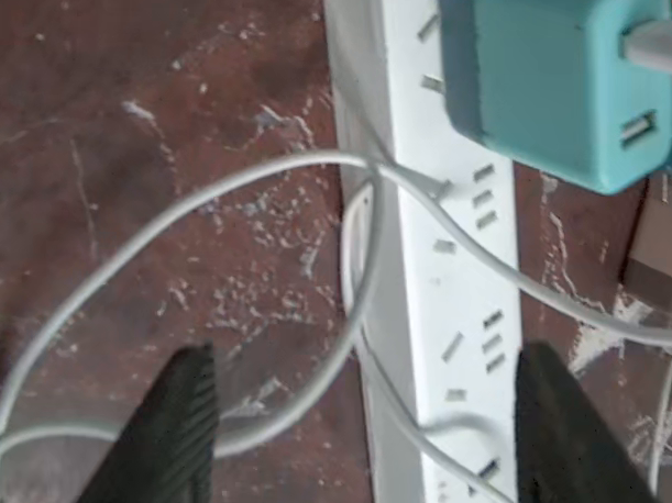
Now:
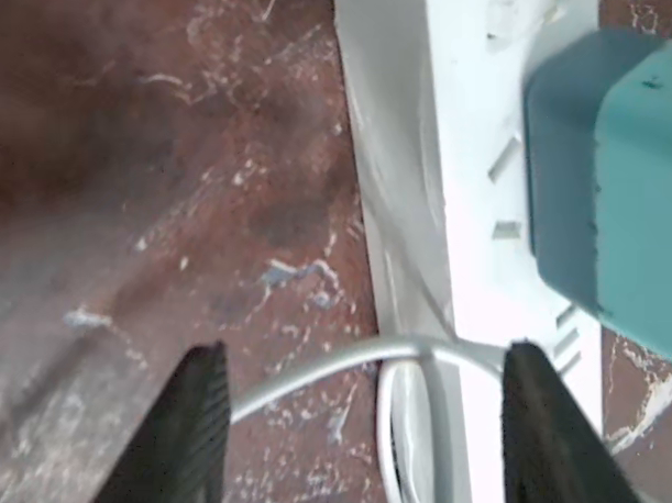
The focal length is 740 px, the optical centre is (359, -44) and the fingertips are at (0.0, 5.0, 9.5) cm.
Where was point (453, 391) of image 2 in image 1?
[392, 211]
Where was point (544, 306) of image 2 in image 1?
[464, 160]
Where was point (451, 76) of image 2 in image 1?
out of view
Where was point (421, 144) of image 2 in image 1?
[371, 12]
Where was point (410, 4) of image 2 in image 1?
out of view
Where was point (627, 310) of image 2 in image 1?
[499, 128]
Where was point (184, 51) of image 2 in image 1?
out of view
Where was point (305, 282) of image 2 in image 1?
[287, 131]
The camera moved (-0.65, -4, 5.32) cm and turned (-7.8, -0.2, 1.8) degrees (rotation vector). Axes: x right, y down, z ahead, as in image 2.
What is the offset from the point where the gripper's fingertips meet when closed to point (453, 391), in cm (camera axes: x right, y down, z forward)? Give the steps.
In image 1: (392, 211)
Lens distortion: small
With the camera's turn undone = (392, 211) rotated by (7.8, 0.2, -1.8) degrees = (400, 102)
Disparity in y = 102 - 391 = -289 px
Pixels from centre = 102 - (-44) = 146 px
Depth = (focal length × move down - pixels from centre × move ahead) / disparity = (740 × (-4) - 146 × 5.32) / (-289) = (-2960 - 776.72) / (-289) = -3736.72 / (-289) = 12.9 cm
Right of the camera ≈ 1.6 cm
Down from the camera ≈ 7.1 cm
From the fingertips = (right, down, depth) - fingertips = (1.6, 7.1, 12.9) - (0.0, 5.0, 9.5) = (1.6, 2.1, 3.4) cm
Would closing now pinch that exact spot? no
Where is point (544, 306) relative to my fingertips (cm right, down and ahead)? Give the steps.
In image 1: (464, 160)
Lens distortion: small
With the camera's turn undone = (464, 160) rotated by (7.8, 0.2, -1.8) degrees = (468, 52)
Disparity in y = 52 - 306 = -254 px
Pixels from centre = 52 - (-44) = 96 px
Depth = (focal length × move down - pixels from centre × move ahead) / disparity = (740 × (-4) - 96 × 5.32) / (-254) = (-2960 - 510.72) / (-254) = -3470.72 / (-254) = 13.7 cm
Right of the camera ≈ 3.4 cm
Down from the camera ≈ 6.1 cm
From the fingertips = (right, down, depth) - fingertips = (3.4, 6.1, 13.7) - (0.0, 5.0, 9.5) = (3.4, 1.1, 4.2) cm
Would closing now pinch that exact spot? no
